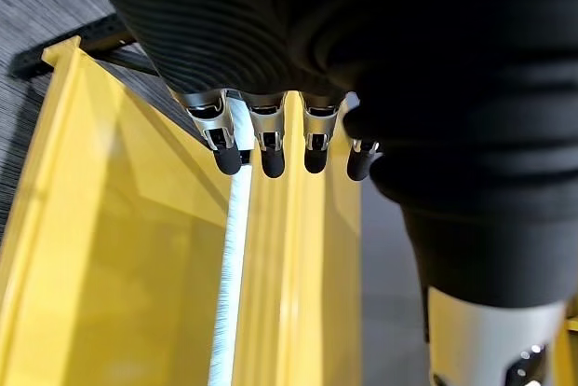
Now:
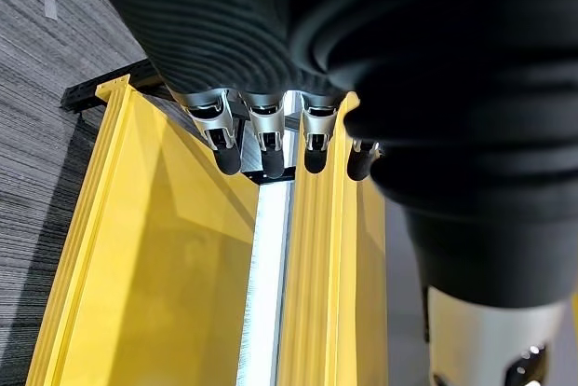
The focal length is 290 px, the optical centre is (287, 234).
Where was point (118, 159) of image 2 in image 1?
[67, 131]
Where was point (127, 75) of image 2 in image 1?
[76, 37]
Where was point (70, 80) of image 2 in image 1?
[17, 45]
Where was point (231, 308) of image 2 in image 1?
[203, 292]
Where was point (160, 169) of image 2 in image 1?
[118, 143]
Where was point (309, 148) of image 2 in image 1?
on the gripper
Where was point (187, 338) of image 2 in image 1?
[155, 325]
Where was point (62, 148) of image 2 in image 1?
[10, 120]
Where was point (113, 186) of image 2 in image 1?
[61, 161]
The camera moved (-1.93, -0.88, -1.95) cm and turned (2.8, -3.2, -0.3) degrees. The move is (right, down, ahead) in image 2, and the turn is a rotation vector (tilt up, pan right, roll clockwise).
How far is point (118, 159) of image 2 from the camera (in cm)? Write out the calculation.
Same point in image 1: (67, 131)
Lens distortion: small
With the camera's turn undone = (67, 131) rotated by (-2.8, 3.2, 0.3) degrees = (95, 149)
Parallax in x = 95 - 118 = -23 px
Pixels from centre = 95 - 287 = -192 px
Depth = (focal length * move right - pixels from centre * move ahead) / parallax = (290 * (-1.93) - (-192) * (-1.95)) / (-23) = (-559.7 - 374.4) / (-23) = -934.1 / (-23) = 40.6 cm
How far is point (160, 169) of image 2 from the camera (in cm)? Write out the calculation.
Same point in image 1: (118, 143)
Lens distortion: small
With the camera's turn undone = (118, 143) rotated by (-2.8, 3.2, 0.3) degrees = (142, 160)
Parallax in x = 142 - 160 = -18 px
Pixels from centre = 142 - 287 = -145 px
Depth = (focal length * move right - pixels from centre * move ahead) / parallax = (290 * (-1.93) - (-145) * (-1.95)) / (-18) = (-559.7 - 282.75) / (-18) = -842.45 / (-18) = 46.8 cm
